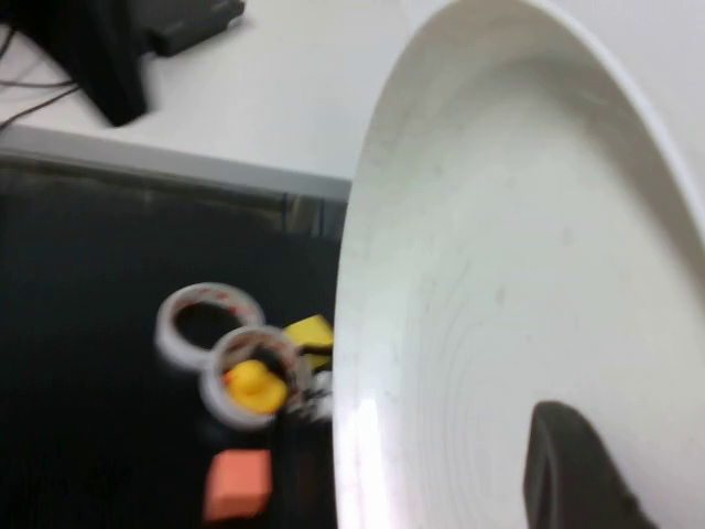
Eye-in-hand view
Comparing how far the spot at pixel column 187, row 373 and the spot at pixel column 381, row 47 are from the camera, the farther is the spot at pixel column 381, row 47.
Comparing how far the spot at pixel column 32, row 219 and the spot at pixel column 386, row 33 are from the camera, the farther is the spot at pixel column 386, row 33.
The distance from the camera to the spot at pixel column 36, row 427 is 0.487 m.
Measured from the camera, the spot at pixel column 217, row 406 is 0.534 m away.
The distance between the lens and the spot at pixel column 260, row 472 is 0.501 m.
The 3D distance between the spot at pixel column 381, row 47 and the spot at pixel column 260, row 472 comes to 0.755 m.
